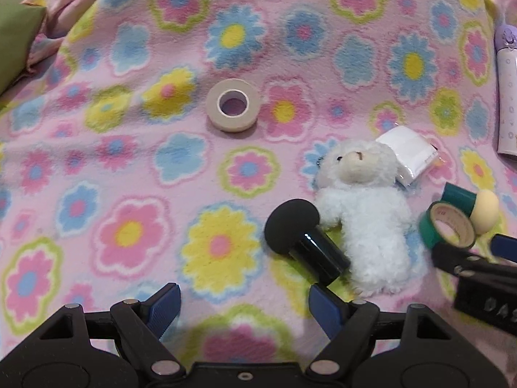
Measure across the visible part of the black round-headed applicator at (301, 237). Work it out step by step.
Physical span ≈ 5.4 cm
Opposite edges: (276, 208), (336, 278)
Span in pixels = √((336 − 276)² + (278 − 208)²) = 92 px
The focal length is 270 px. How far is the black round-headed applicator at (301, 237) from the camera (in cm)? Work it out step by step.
Distance = focal length × physical span ÷ span in pixels = 270 × 5.4 ÷ 92 = 15.8 cm
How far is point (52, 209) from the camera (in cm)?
19.2
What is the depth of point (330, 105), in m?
0.24
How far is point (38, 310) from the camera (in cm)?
14.8
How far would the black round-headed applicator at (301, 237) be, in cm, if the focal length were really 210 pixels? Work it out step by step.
Distance = focal length × physical span ÷ span in pixels = 210 × 5.4 ÷ 92 = 12.3 cm
